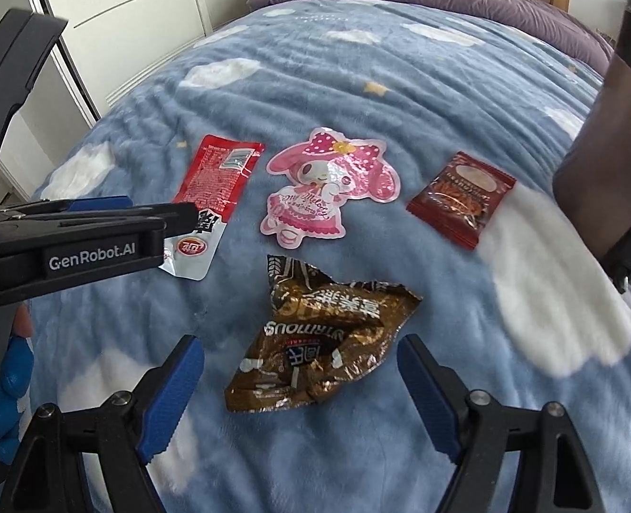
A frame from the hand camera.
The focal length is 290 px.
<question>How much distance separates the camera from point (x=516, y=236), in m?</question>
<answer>0.174</answer>
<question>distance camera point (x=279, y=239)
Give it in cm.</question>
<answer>19.3</answer>
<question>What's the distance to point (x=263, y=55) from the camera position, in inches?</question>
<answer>15.5</answer>
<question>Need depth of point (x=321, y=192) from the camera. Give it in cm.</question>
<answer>20.3</answer>
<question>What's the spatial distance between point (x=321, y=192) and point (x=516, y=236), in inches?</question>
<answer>5.8</answer>
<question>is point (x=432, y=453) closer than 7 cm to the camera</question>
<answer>No</answer>
